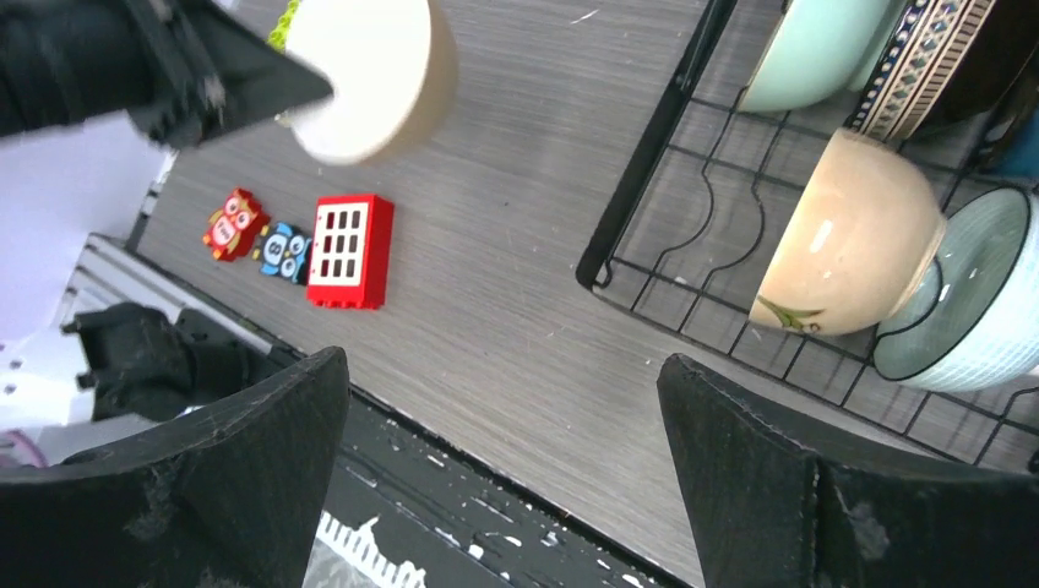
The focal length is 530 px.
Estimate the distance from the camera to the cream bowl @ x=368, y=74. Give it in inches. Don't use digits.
Twelve inches.
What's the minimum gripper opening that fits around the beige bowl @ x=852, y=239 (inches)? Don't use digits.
Three inches.
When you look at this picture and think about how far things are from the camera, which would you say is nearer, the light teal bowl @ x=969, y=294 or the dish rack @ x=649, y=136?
The light teal bowl.
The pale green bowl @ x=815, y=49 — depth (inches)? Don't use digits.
Eleven inches.
